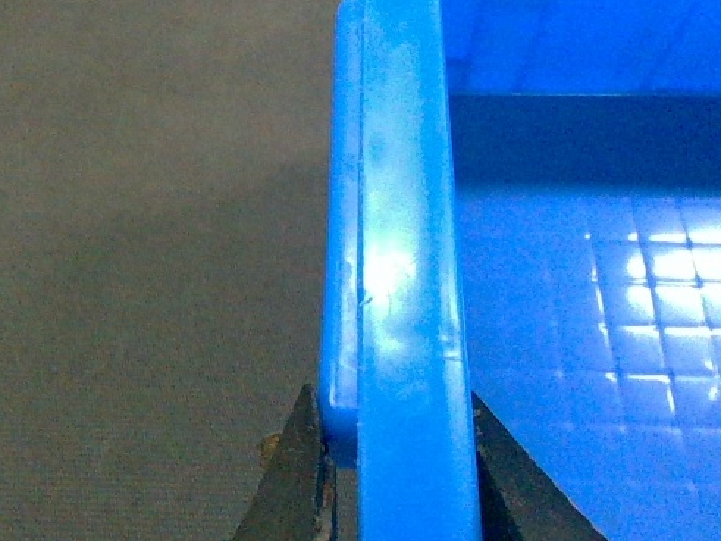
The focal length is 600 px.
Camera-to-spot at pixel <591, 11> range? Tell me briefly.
That's 271 mm.
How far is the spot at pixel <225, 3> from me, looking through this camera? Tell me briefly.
Roughly 461 mm from the viewpoint.
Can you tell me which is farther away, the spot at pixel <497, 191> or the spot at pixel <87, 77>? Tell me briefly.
I'd go with the spot at pixel <87, 77>.
